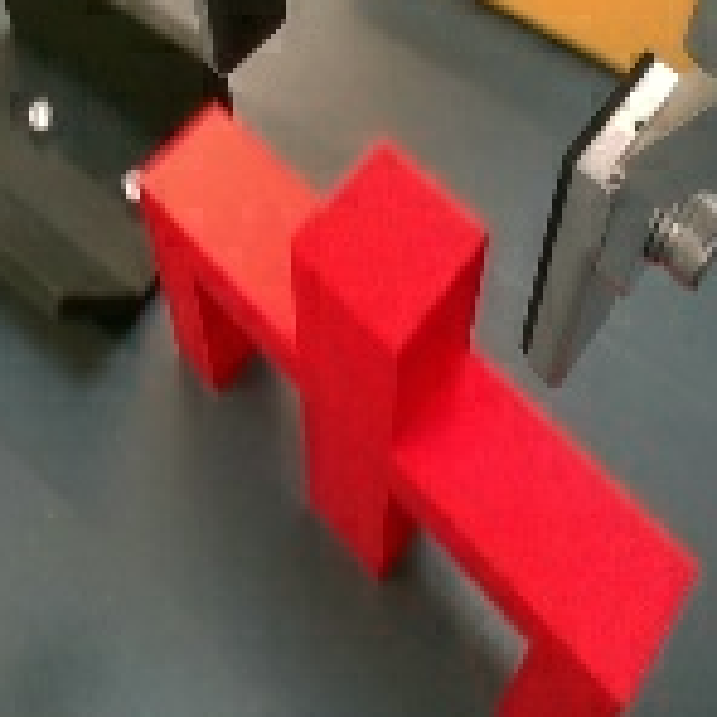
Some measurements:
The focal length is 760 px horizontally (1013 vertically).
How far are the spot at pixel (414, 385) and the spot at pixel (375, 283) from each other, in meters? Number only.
0.022
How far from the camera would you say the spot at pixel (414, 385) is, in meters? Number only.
0.166
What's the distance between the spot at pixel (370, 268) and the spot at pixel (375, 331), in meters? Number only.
0.011
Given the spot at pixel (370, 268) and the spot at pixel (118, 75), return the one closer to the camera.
spot at pixel (370, 268)
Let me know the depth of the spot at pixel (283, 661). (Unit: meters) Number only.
0.222
